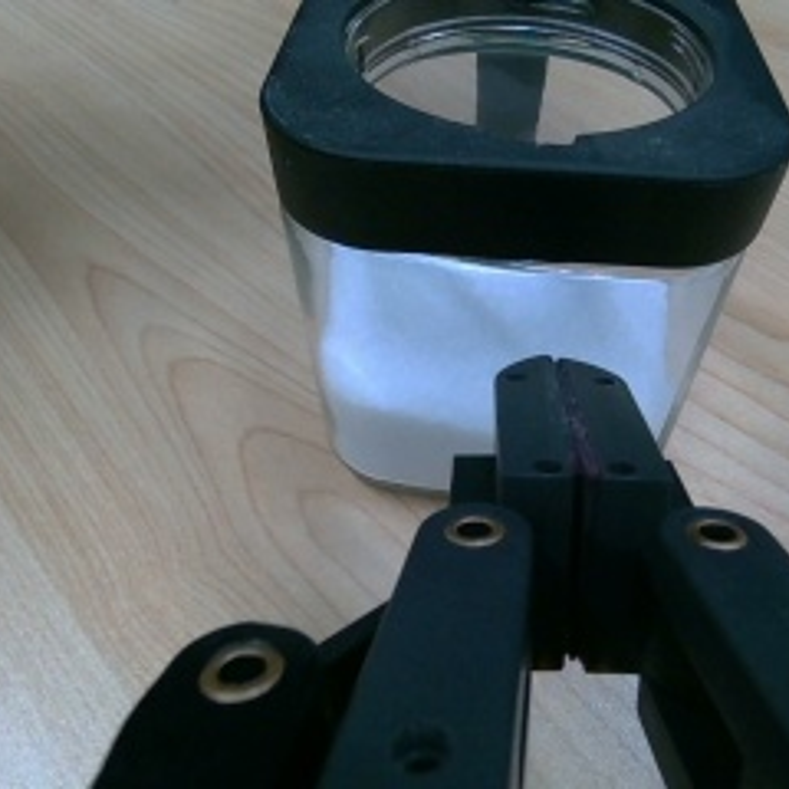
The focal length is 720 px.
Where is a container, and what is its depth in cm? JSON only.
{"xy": [534, 149], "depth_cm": 8.9}
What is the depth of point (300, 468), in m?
0.15
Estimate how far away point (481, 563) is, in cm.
6.8
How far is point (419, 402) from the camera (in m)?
0.13
